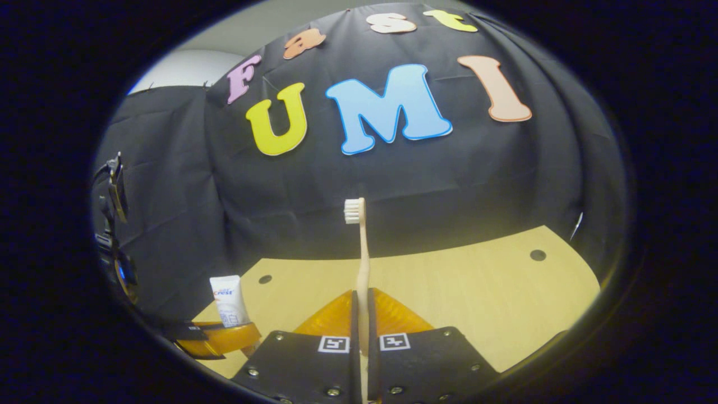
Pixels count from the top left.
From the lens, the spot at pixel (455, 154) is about 46.5 cm away.
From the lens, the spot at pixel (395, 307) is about 10.2 cm away.
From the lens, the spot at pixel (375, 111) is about 50.4 cm away.
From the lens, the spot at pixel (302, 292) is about 43.7 cm away.
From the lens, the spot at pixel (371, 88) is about 47.8 cm away.
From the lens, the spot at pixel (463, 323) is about 22.8 cm away.
